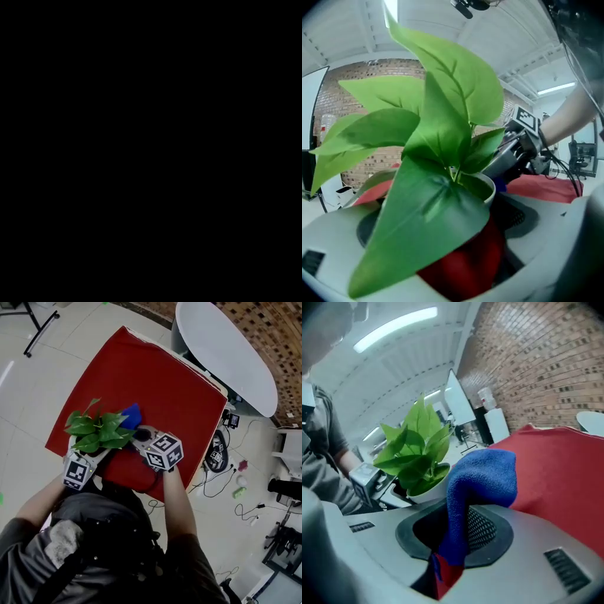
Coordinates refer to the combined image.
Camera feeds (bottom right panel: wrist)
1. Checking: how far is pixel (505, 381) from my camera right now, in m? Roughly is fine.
1.24
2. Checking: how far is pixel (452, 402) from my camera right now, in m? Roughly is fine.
2.08
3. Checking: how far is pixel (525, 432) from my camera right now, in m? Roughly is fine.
0.33
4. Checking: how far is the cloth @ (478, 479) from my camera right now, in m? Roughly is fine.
0.09
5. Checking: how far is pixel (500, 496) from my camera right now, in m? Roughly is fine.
0.09
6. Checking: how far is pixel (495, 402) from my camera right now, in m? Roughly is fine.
1.70
